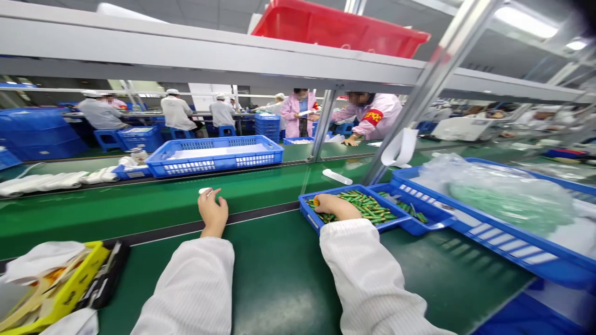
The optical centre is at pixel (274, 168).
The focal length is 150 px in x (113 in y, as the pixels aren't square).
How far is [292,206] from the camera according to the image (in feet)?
1.584

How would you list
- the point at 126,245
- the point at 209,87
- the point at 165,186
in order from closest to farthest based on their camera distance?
the point at 126,245, the point at 165,186, the point at 209,87

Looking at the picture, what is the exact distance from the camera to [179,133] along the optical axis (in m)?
3.389

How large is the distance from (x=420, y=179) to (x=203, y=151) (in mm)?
1133

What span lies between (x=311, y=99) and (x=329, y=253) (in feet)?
6.791

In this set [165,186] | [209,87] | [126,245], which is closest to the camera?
[126,245]

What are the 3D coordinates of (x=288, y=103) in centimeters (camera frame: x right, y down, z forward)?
(16.5, -104.0, 176.8)

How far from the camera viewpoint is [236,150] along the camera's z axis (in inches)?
40.50

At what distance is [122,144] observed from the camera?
2714 mm

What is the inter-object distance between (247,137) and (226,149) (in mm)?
183

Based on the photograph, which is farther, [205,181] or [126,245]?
[205,181]

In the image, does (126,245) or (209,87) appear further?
(209,87)

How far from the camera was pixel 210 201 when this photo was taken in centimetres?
39.0

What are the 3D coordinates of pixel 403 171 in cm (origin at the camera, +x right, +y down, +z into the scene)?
(49.1, 1.8, 55.6)

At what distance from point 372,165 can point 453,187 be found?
1.081ft

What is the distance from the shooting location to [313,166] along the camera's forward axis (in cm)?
88.9

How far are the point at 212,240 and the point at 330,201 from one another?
272 mm

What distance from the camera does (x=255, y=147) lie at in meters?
1.066

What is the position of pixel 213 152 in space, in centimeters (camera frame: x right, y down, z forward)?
(-40.6, -13.7, 96.1)

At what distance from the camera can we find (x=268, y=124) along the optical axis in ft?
10.175

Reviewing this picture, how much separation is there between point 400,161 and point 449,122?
2267mm

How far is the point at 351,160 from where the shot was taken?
1542mm
